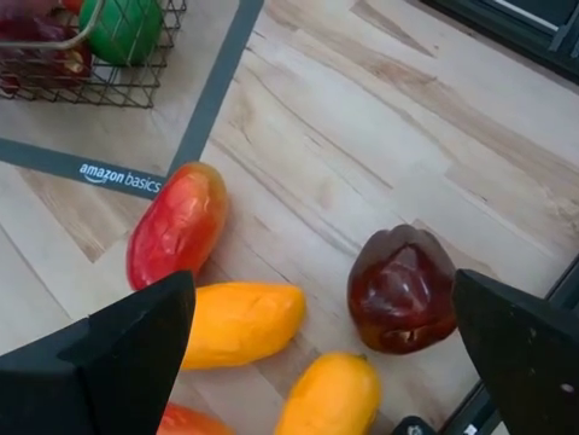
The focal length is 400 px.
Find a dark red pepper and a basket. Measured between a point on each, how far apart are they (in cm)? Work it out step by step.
Dark red pepper: pixel (401, 277), depth ≈ 24.1 cm
Basket: pixel (31, 70), depth ≈ 39.0 cm
Difference across the image ≈ 37.4 cm
Depth difference = 39.0 - 24.1 = 14.9 cm
Total distance = √(difference across the image² + depth difference²) = √(37.4² + 14.9²) = 40.3 cm
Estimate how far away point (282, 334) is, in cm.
27.2
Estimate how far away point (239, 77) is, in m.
0.396
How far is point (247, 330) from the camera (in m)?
0.265
